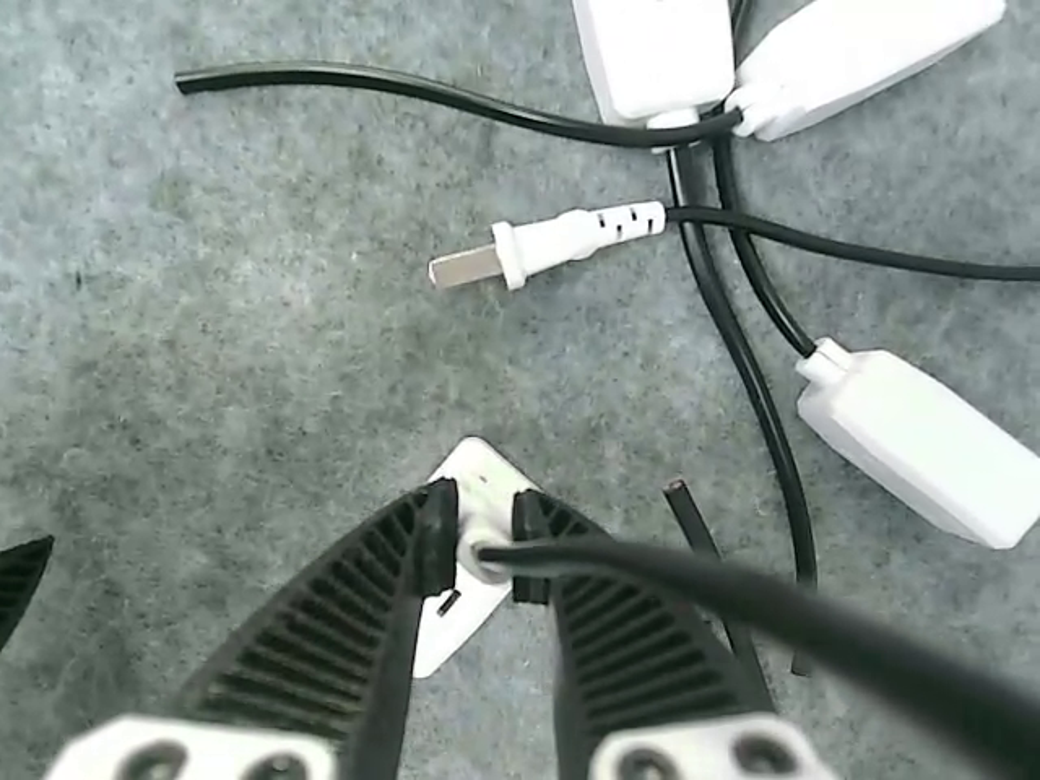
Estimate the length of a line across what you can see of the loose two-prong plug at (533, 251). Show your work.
Physical size ≈ 5.9 cm
Opposite edges: (429, 268), (663, 230)
Size in pixels = √((663 - 429)² + (268 - 230)²) = 237 px
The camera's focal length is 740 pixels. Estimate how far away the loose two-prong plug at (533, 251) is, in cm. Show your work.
Depth = focal length · physical size / size in pixels = 740 · 5.9 / 237 = 18.4 cm
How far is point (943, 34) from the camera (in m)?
0.170
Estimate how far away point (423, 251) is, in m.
0.196
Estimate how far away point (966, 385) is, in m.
0.191
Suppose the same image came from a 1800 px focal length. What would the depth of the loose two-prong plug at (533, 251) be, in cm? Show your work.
Depth = focal length · physical size / size in pixels = 1800 · 5.9 / 237 = 44.8 cm
